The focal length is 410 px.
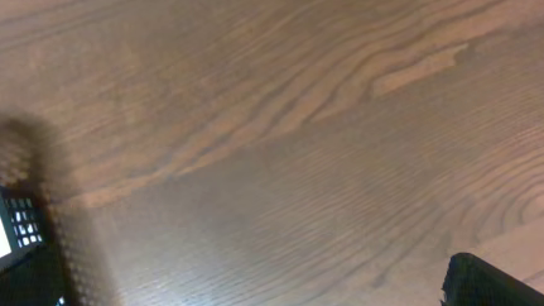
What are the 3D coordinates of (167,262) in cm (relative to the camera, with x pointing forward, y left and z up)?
(41.8, 10.7, -11.1)

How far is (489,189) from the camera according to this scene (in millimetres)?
439

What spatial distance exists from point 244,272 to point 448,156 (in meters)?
0.244

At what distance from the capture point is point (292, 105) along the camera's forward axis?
1.427 ft

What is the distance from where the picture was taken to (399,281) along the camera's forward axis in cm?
42.8

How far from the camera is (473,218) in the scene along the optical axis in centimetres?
43.6

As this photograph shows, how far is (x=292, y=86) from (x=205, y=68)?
0.095 metres

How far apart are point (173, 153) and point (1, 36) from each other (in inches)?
9.13

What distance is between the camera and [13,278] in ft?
0.259

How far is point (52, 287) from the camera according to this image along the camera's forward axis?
97 millimetres

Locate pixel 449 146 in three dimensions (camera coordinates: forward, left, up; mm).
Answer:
(440, -186, 8)

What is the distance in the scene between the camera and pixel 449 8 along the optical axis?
451 mm

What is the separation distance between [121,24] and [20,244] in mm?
242

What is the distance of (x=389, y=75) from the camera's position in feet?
1.451

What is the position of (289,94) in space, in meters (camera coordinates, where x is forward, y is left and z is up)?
(0.436, -0.018, 0.063)

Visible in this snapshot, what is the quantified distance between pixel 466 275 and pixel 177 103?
375mm

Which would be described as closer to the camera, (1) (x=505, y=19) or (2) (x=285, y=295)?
(2) (x=285, y=295)

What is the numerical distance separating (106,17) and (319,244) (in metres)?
0.333

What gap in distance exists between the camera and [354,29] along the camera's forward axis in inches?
17.48
